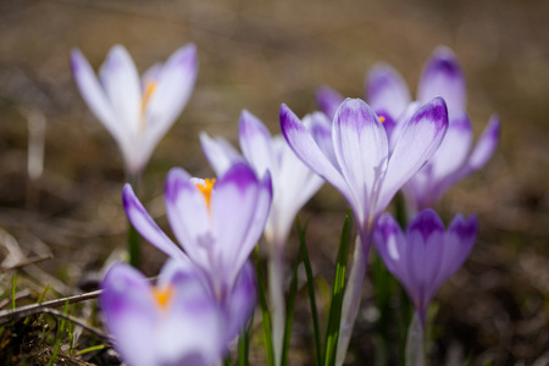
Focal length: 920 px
distance from camera to the blurred crocus flower located at x=283, y=193, in cm? Round it.

About 32 cm

Which sits further from the lens, the yellow stamen located at x=147, y=98 or the crocus petal located at x=360, y=150?

The yellow stamen

How far away does the surface at x=231, y=260 sit from the point where this was shot, in cm? Round it.

About 26 cm

Estimate the true distance between the crocus petal located at x=360, y=150 and the blurred crocus flower located at x=283, y=193. Report lengths in cm. Round it.

About 5 cm

